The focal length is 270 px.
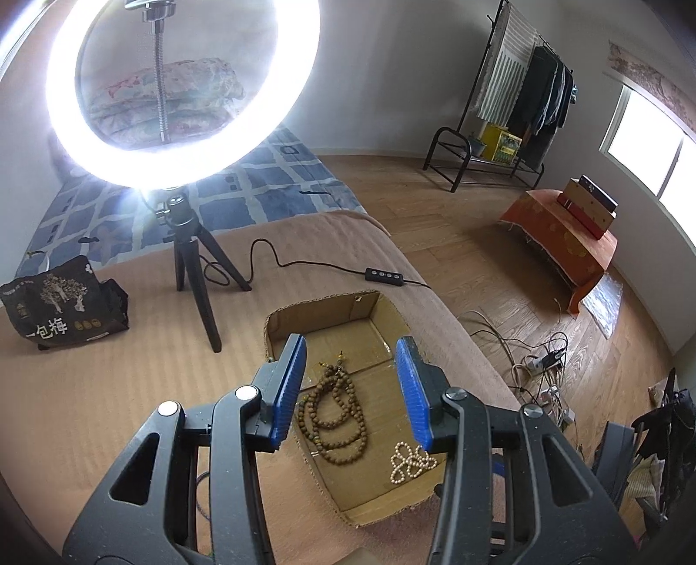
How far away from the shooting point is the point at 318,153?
1619mm

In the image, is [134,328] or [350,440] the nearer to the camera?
[350,440]

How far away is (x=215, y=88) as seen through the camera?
6.26 inches

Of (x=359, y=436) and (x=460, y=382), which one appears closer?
(x=359, y=436)

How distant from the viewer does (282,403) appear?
77 millimetres

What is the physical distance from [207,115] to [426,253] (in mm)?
1038

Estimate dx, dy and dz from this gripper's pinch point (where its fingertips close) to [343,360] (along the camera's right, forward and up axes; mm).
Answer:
(-6, 212, -79)

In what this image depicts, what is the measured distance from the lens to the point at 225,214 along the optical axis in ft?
1.768

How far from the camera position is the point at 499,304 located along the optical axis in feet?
3.207

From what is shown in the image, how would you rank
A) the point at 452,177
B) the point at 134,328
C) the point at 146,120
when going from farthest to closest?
the point at 452,177 → the point at 134,328 → the point at 146,120

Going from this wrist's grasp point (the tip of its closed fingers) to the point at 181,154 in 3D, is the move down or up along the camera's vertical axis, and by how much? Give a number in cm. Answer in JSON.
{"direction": "up", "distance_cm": 14.1}

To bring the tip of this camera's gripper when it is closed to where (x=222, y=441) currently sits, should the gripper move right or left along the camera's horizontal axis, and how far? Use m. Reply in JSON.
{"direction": "left", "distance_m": 0.034}

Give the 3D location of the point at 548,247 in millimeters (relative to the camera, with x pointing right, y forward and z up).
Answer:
(1126, 1201, 148)

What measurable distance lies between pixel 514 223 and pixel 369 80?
4.121 ft

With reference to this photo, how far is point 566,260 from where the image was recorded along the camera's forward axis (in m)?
1.109

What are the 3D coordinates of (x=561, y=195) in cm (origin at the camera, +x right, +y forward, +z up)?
(137.8, 127.5, 51.1)

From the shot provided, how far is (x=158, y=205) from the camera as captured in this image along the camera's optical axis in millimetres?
229

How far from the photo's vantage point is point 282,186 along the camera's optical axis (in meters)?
0.664

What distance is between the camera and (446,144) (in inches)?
65.25

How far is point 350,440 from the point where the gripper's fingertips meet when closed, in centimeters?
20.8

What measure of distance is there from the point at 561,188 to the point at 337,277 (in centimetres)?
285.0

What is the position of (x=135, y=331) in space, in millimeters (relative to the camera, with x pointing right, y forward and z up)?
(-317, 300, -86)

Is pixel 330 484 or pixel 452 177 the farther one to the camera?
pixel 452 177

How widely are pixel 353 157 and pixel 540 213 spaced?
123.7cm

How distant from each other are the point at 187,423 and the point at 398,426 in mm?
293

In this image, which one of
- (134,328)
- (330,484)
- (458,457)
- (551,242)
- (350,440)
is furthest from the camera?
(551,242)

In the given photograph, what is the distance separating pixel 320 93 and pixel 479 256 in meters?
1.262
